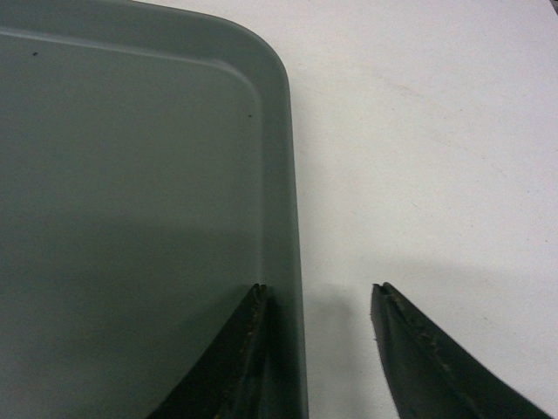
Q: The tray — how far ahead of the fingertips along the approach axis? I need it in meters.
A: 0.019
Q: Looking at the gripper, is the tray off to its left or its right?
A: left
